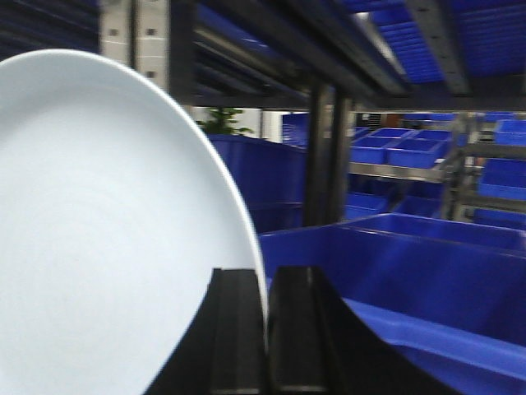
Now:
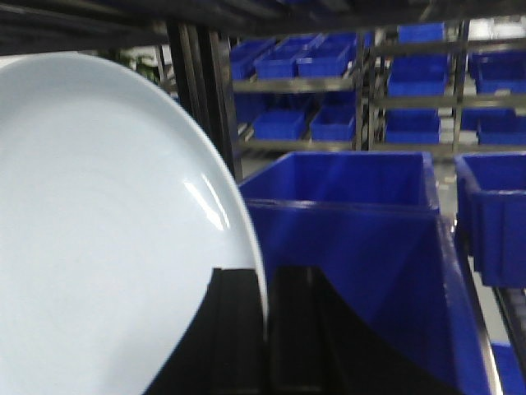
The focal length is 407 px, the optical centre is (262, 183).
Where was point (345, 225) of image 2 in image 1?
[453, 253]
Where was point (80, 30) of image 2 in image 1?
[236, 91]
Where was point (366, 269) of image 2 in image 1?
[469, 296]
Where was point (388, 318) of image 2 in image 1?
hidden
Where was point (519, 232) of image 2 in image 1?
out of view
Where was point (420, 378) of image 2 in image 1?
on the gripper
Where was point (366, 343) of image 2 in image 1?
on the gripper
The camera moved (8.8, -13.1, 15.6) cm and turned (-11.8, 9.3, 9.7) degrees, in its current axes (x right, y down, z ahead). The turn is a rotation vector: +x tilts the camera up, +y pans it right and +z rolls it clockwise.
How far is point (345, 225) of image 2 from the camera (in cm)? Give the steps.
Match in image 1: (453, 253)
Lens distortion: small
Without the rotation = (453, 253) rotated by (11.8, -9.3, -9.7) degrees = (378, 142)
Parallax in y = 142 - 225 = -83 px
Pixels from centre = 142 - 183 = -41 px
Depth = (focal length * move down - pixels from centre * move ahead) / parallax = (407 * (-13.1) - (-41) * 15.6) / (-83) = (-5331.7 - (-639.6)) / (-83) = -4692.1 / (-83) = 56.5 cm
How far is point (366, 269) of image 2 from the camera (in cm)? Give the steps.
Match in image 1: (469, 296)
Lens distortion: small
Without the rotation = (469, 296) rotated by (11.8, -9.3, -9.7) degrees = (395, 178)
Parallax in y = 178 - 269 = -91 px
Pixels from centre = 178 - 183 = -5 px
Depth = (focal length * move down - pixels from centre * move ahead) / parallax = (407 * (-13.1) - (-5) * 15.6) / (-91) = (-5331.7 - (-78)) / (-91) = -5253.7 / (-91) = 57.7 cm
